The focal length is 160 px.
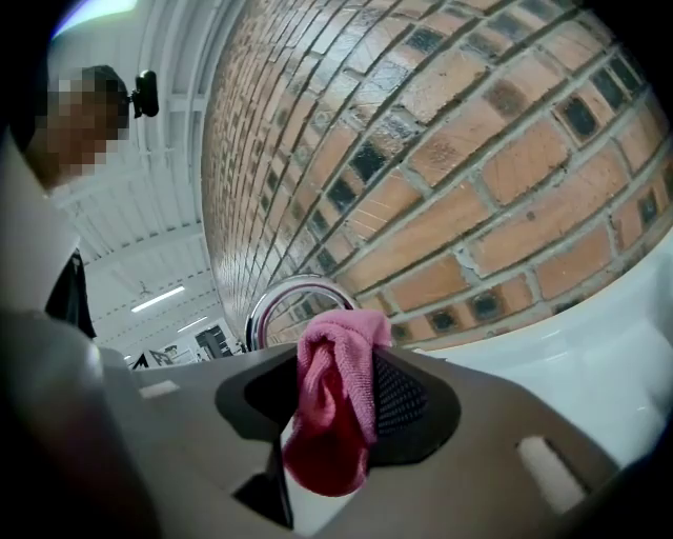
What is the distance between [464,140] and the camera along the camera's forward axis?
11.3 centimetres

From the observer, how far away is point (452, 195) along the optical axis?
145mm

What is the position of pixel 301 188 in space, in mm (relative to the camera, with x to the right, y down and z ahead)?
(-74, -155, 294)

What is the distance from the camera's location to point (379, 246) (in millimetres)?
231

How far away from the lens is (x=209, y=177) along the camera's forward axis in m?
0.800

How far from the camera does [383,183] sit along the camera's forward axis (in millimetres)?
192

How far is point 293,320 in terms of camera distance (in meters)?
0.546

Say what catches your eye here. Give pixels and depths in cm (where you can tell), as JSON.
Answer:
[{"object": "faucet", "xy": [269, 299], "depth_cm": 16.3}, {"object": "cloth", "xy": [334, 405]}]

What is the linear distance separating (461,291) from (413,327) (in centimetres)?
10.1

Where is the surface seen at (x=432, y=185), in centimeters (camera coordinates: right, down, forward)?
(10.7, -9.2, 15.5)

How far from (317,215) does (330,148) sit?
118 mm

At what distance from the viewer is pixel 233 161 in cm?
47.0

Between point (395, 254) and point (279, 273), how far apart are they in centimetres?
37.9

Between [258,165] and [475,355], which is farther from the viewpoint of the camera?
[258,165]

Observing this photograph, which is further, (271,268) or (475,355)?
(271,268)

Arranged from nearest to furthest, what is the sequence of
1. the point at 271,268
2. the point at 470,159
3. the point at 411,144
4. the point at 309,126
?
the point at 470,159 → the point at 411,144 → the point at 309,126 → the point at 271,268

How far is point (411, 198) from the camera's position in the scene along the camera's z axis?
0.578 ft

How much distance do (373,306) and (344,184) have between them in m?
0.212
